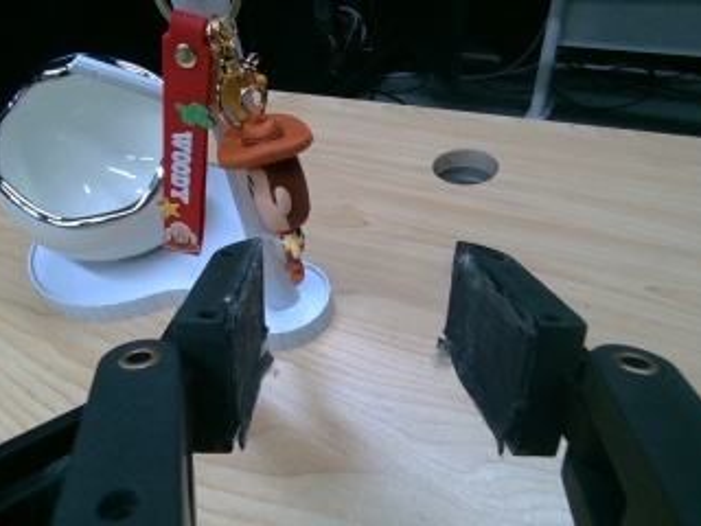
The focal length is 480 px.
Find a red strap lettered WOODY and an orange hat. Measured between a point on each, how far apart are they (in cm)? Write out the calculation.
Red strap lettered WOODY: at (185, 44), depth ≈ 16.1 cm
Orange hat: at (272, 136), depth ≈ 17.1 cm
Gap in the image plane ≈ 4.1 cm
Depth gap = 17.1 - 16.1 = 1.0 cm
Total distance = √(gap in the image plane² + depth gap²) = √(4.1² + 1.0²) = 4.2 cm
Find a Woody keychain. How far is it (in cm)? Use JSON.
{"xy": [215, 82], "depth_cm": 17.1}
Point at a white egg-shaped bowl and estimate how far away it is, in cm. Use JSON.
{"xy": [75, 130], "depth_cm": 33.2}
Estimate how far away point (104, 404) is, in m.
0.06
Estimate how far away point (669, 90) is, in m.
1.58
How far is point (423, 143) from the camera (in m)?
0.40
